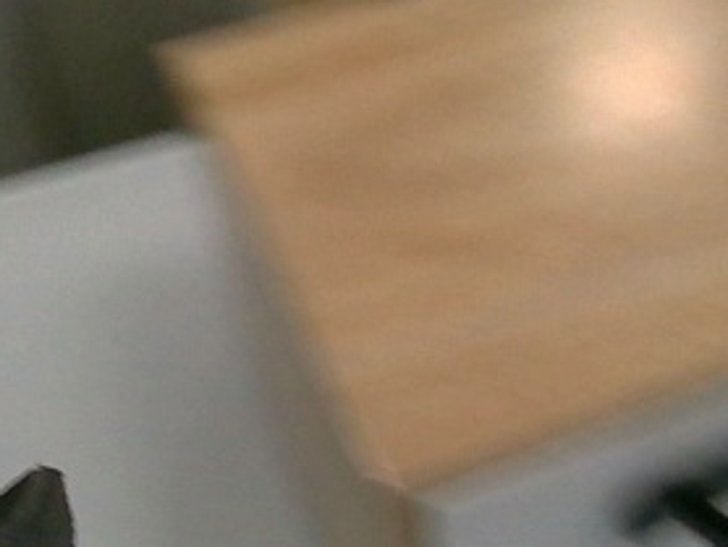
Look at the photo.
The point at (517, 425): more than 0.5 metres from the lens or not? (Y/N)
N
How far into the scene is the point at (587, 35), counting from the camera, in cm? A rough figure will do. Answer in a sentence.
The point at (587, 35) has a depth from the camera of 45 centimetres.
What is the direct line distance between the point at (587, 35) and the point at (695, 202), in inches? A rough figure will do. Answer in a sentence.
The segment joining the point at (587, 35) and the point at (695, 202) has a length of 5 inches.
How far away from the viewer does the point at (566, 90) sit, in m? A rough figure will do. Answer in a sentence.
Measured from the camera, the point at (566, 90) is 0.41 metres away.
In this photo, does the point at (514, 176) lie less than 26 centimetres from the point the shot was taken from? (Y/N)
N
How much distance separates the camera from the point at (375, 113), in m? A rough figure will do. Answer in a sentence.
The distance between the lens and the point at (375, 113) is 0.41 metres.
